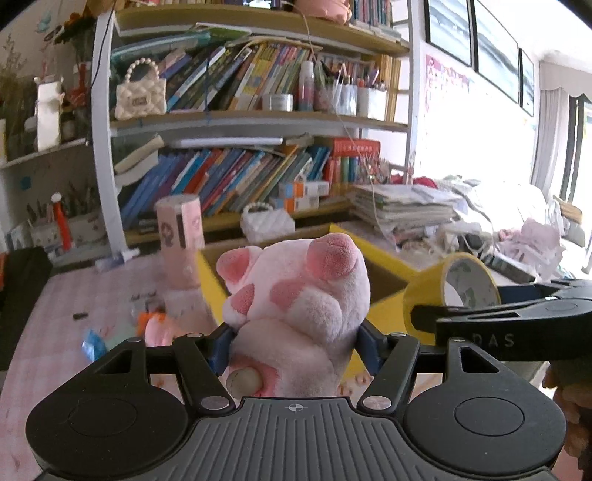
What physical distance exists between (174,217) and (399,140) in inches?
40.38

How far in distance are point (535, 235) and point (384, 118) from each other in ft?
3.202

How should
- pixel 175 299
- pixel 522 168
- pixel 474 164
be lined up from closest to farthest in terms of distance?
1. pixel 175 299
2. pixel 474 164
3. pixel 522 168

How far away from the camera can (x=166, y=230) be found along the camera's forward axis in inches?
17.65

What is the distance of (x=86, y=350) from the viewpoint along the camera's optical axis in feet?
0.974

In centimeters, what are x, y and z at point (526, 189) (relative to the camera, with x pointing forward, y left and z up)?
(212.9, -243.4, 69.8)

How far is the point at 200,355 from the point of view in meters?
0.083

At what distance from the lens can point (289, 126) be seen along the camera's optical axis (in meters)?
0.864

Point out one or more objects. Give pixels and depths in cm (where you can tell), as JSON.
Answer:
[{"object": "white beaded bag", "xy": [266, 222], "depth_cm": 69.0}, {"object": "pink carton", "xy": [181, 241], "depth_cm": 45.5}, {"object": "pink plush pig", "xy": [300, 296], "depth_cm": 11.1}, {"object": "crowded bookshelf", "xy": [241, 167], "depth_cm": 73.9}, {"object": "yellow cardboard box", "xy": [385, 259], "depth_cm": 38.7}, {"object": "tape roll", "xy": [450, 292]}]

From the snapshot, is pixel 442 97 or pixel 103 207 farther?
pixel 442 97

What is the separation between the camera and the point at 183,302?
46.0 centimetres

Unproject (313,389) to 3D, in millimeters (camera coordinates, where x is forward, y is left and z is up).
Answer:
(105, -7, -56)

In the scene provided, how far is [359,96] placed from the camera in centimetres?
72.0

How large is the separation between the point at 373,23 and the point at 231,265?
3.082 ft

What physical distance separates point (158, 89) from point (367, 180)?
2.307 ft

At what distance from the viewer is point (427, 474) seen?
35 mm

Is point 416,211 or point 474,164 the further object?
point 474,164

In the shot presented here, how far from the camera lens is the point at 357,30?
0.622 m
